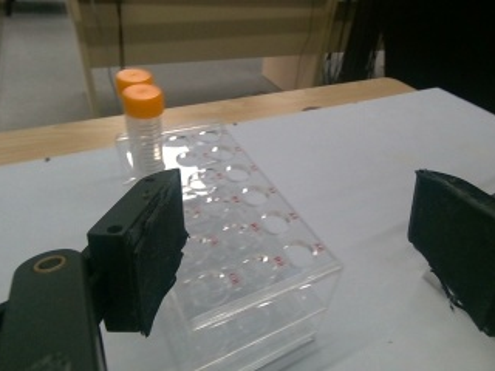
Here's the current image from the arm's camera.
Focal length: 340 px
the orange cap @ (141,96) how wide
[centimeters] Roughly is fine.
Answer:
Something like 2 centimeters.
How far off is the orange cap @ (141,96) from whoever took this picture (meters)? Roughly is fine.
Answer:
Roughly 0.18 meters from the viewpoint.
